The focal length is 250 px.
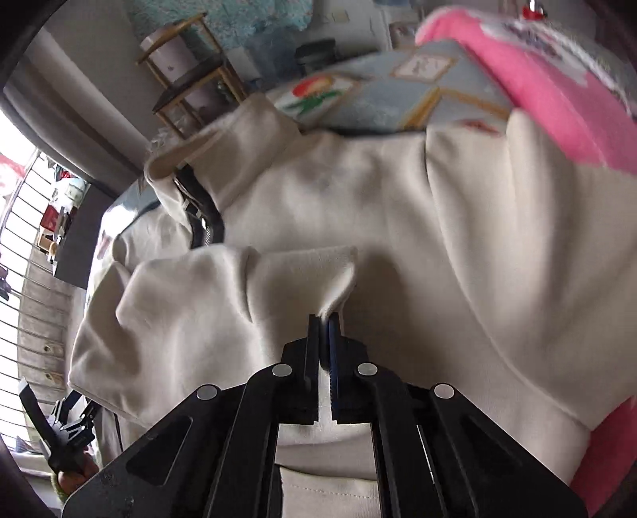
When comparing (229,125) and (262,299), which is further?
(229,125)

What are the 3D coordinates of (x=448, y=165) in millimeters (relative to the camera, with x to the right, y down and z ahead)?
(96, -75, 163)

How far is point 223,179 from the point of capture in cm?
20.0

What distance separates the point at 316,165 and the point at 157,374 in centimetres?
23.6

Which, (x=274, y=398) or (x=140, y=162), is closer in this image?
(x=274, y=398)

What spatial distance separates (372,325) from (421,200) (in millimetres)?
94

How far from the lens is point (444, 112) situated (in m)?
0.190

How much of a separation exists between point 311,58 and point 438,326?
53.96 inches

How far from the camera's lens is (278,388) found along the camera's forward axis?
6.8cm

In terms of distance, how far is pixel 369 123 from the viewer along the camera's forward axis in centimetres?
21.9

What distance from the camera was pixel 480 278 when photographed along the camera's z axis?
0.129 m

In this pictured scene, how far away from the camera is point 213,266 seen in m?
0.162

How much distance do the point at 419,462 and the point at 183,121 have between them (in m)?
1.579

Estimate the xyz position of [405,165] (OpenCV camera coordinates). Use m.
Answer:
(0.064, -0.076, 0.177)

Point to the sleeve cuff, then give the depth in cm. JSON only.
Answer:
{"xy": [339, 279], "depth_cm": 13.6}

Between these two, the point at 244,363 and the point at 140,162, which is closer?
the point at 244,363

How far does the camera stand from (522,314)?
105 millimetres

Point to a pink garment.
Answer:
(557, 92)

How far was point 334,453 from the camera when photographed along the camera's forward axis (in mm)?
112
